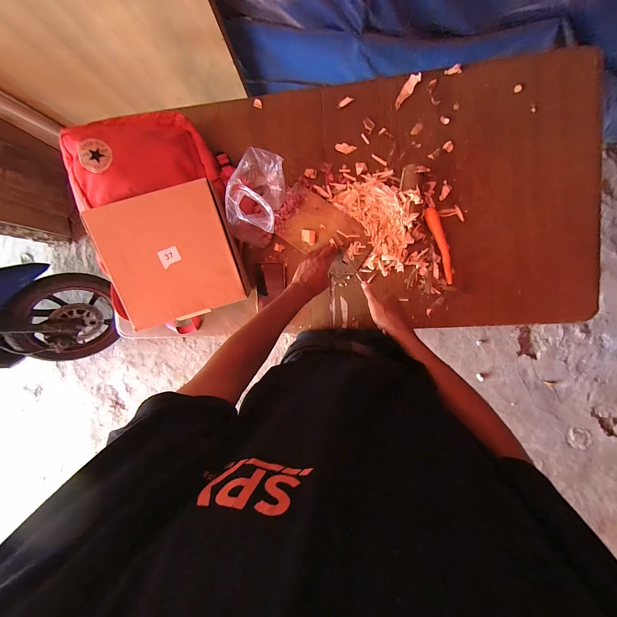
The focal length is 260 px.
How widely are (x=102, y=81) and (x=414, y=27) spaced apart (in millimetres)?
1052

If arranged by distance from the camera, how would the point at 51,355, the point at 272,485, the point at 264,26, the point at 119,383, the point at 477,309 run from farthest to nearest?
the point at 119,383 > the point at 51,355 > the point at 264,26 > the point at 477,309 > the point at 272,485

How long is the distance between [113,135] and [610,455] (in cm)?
240.2

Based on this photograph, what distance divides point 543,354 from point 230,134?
171.8cm

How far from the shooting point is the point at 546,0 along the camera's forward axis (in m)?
0.77

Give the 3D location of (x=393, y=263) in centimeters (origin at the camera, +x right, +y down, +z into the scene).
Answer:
(20.9, -11.0, 64.5)

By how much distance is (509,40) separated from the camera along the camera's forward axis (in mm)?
847

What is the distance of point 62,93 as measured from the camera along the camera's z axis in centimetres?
96.5

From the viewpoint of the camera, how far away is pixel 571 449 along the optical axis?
1353 millimetres

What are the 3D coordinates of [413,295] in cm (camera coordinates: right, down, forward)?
(26.1, -3.2, 65.2)

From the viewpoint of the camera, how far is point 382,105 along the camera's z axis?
24.69 inches

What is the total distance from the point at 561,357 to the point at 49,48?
7.840 ft

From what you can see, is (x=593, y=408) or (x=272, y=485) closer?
(x=272, y=485)

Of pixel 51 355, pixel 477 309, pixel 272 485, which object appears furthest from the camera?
pixel 51 355

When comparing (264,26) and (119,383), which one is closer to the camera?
(264,26)

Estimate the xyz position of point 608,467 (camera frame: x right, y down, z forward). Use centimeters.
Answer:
(154.0, 81.5, 134.2)

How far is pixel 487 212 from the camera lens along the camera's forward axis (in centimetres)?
61.1

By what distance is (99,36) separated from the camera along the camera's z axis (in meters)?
0.76

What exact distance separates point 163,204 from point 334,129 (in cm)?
44.5

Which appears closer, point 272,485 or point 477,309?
point 272,485

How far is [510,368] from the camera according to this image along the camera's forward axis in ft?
4.48

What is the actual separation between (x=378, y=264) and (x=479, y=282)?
23.9 centimetres

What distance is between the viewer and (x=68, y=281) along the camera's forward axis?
51.14 inches
